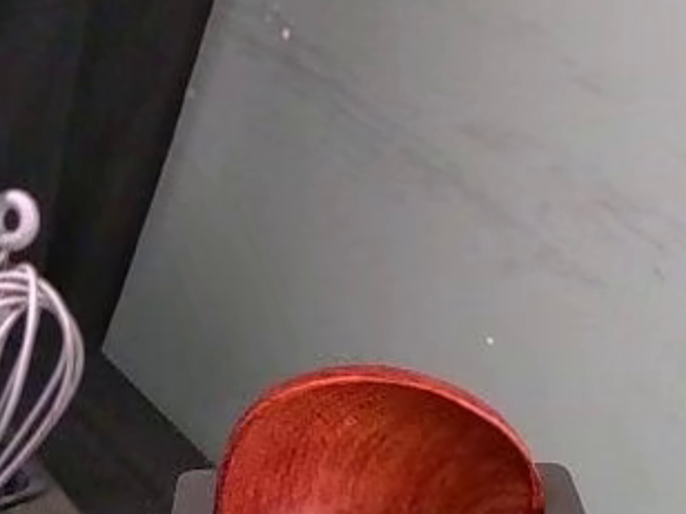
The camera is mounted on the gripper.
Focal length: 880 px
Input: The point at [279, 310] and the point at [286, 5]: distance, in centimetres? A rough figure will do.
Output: approx. 31 cm
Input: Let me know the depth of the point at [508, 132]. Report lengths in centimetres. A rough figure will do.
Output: approx. 75 cm
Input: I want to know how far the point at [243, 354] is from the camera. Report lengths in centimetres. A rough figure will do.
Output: approx. 96 cm
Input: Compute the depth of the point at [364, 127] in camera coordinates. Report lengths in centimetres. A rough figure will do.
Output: approx. 83 cm
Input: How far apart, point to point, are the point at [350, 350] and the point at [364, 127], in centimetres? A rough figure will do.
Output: approx. 22 cm
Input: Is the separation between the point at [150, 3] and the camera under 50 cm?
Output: no
